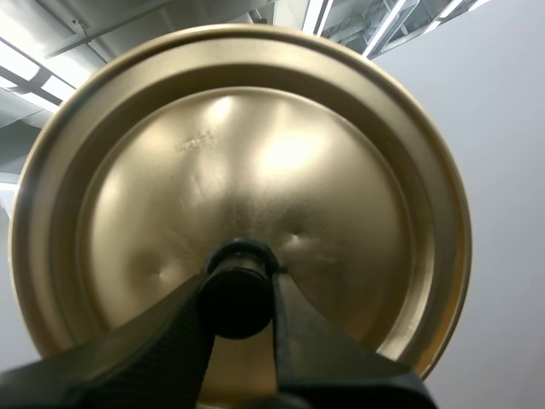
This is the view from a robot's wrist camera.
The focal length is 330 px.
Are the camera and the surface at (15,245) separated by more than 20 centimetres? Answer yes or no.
No.
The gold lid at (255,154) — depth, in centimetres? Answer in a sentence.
The gold lid at (255,154) is at a depth of 15.2 centimetres.
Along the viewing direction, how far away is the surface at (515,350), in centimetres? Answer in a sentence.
The surface at (515,350) appears at a camera distance of 45.7 centimetres.
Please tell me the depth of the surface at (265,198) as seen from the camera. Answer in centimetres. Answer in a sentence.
The range from the camera to the surface at (265,198) is 15.2 centimetres.
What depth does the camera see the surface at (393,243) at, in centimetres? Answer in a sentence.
The surface at (393,243) has a depth from the camera of 15.4 centimetres.
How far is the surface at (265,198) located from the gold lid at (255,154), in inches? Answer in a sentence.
The estimated distance from the gold lid at (255,154) to the surface at (265,198) is 0.8 inches.
